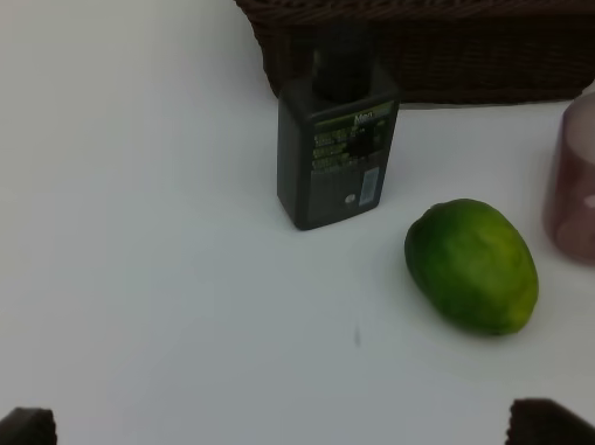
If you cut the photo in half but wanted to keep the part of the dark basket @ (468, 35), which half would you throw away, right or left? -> left
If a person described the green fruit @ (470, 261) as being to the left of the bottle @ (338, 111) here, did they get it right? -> no
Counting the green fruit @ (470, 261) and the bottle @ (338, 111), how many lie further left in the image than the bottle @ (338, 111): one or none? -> none
